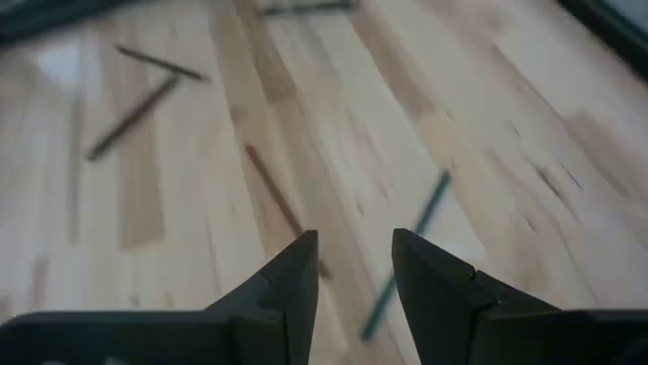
Prompt: depth from camera for the point at (x=287, y=308)
Options: 9 centimeters | 6 centimeters
Response: 6 centimeters

Prompt: Where along the depth axis is the point at (x=404, y=348), counting from the camera?
Options: 24 centimeters | 12 centimeters
Response: 24 centimeters

Prompt: How distant is the point at (x=222, y=107) from the point at (x=237, y=157)?
Options: 5 centimeters | 8 centimeters | 16 centimeters | 11 centimeters
Response: 8 centimeters

Prompt: Distance of the point at (x=474, y=243) from the lens?
Options: 40 centimeters | 27 centimeters
Response: 27 centimeters

Prompt: how far the point at (x=626, y=285) from the point at (x=404, y=348)
Options: 17 centimeters | 35 centimeters | 73 centimeters
Response: 17 centimeters

Prompt: How far away does the point at (x=411, y=31) sit from the point where this was shot?
Options: 80 centimeters | 163 centimeters | 40 centimeters | 20 centimeters
Response: 40 centimeters

Prompt: I want the one farther from the camera, the point at (x=626, y=285) or the point at (x=237, y=157).
Options: the point at (x=626, y=285) | the point at (x=237, y=157)
Response: the point at (x=237, y=157)

